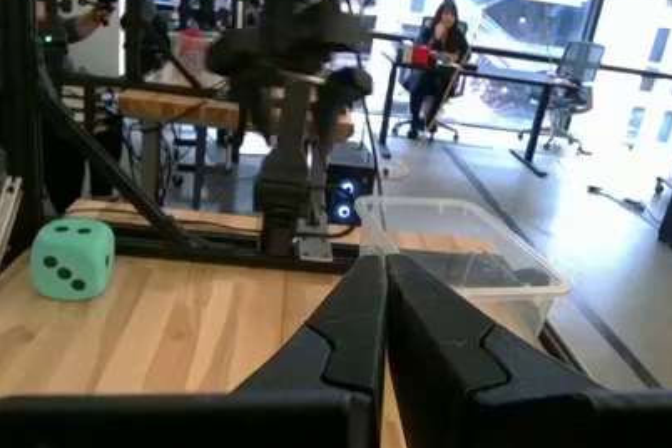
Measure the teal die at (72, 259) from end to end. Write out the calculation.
True span ≈ 10.0 cm
Edge pixels: (72, 219), (72, 300)
Apparent span = 300 − 219 = 81 px
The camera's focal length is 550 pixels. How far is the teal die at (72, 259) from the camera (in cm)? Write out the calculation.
Depth = focal length × true span ÷ apparent span = 550 × 10.0 ÷ 81 = 67.9 cm
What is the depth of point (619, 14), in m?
4.833
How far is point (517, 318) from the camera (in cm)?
57.7
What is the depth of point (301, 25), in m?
0.521
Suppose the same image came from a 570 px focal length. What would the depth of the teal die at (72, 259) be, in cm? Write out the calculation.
Depth = focal length × true span ÷ apparent span = 570 × 10.0 ÷ 81 = 70.4 cm
